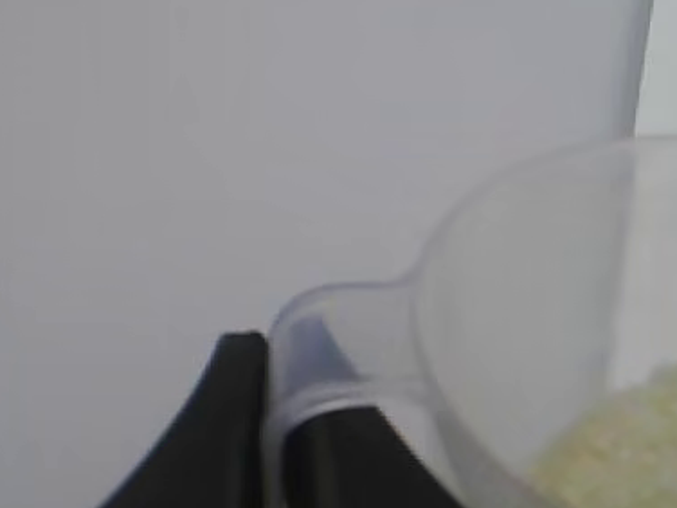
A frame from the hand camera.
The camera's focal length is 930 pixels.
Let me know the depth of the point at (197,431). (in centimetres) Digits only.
9.4
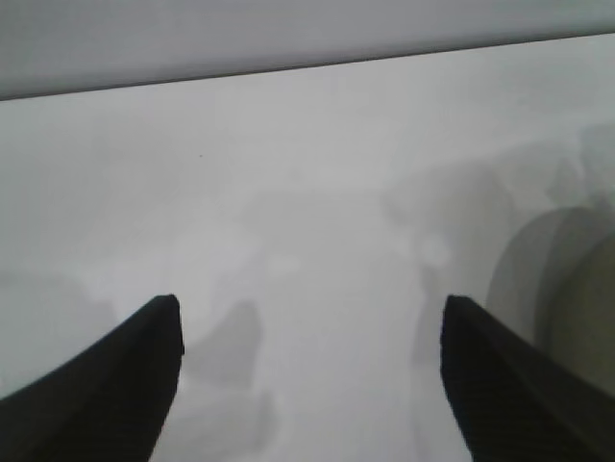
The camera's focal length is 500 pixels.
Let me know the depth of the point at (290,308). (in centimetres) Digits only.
26.9
